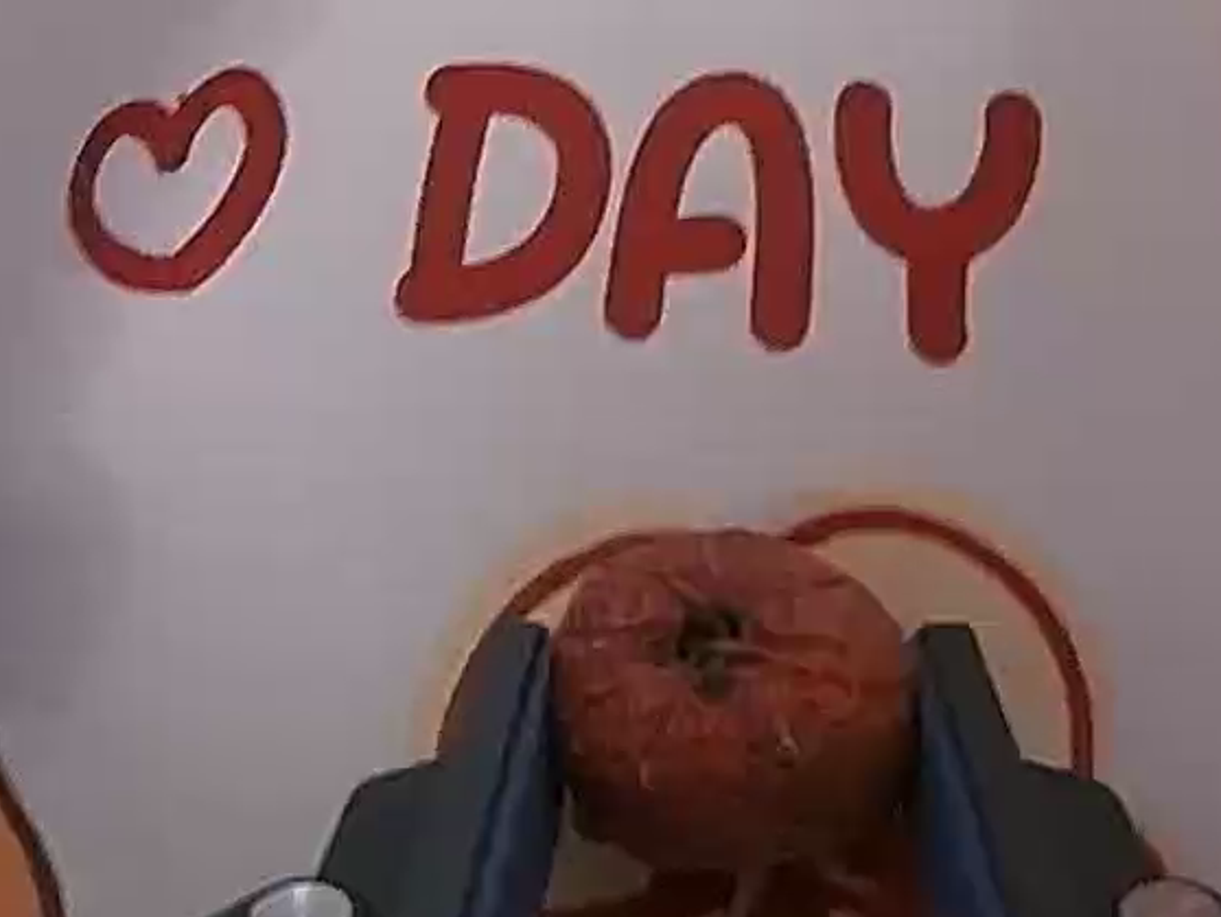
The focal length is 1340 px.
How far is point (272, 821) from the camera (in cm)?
12.9
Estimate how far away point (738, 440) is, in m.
0.138
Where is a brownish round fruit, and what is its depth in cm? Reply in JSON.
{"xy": [729, 679], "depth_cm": 10.1}
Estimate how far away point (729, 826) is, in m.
0.101
